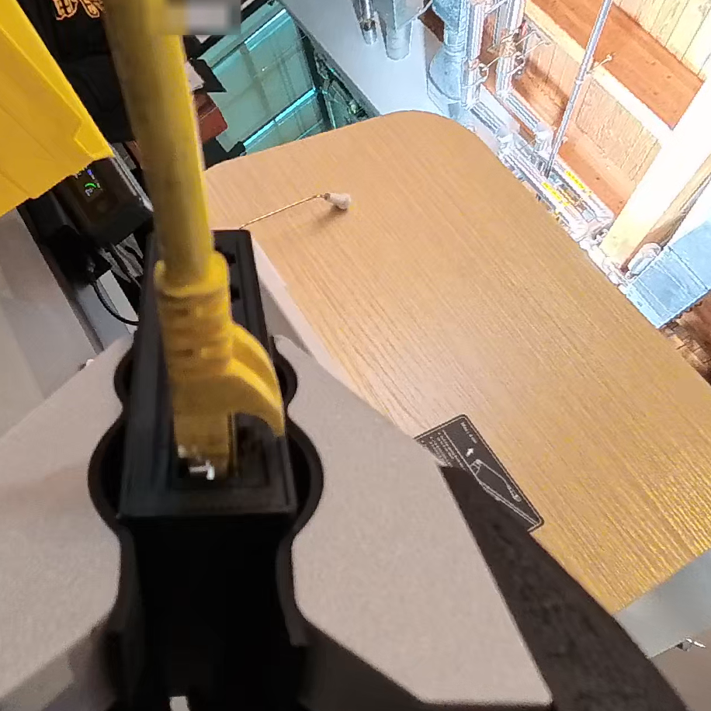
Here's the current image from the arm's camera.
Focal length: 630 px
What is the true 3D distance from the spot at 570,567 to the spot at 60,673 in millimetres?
roughly 322 mm

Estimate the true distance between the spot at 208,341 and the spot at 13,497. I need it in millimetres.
roughly 38 mm

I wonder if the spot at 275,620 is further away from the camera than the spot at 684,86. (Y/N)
N

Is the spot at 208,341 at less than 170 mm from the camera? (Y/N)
Y

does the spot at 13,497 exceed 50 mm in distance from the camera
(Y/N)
Y

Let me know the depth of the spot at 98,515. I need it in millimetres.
roughly 78 mm

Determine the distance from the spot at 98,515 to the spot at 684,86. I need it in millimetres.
roughly 4860 mm

